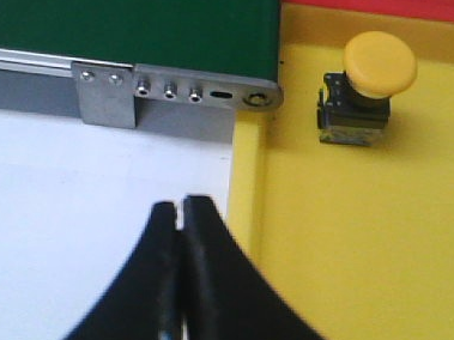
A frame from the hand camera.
To fit around the yellow button, the fingers should spread 37 millimeters.
The z-distance from the camera to the yellow button is 308 millimeters.
Taking depth into account, the yellow button located at [379, 62] and the yellow tray located at [416, 244] are 109 millimeters apart.
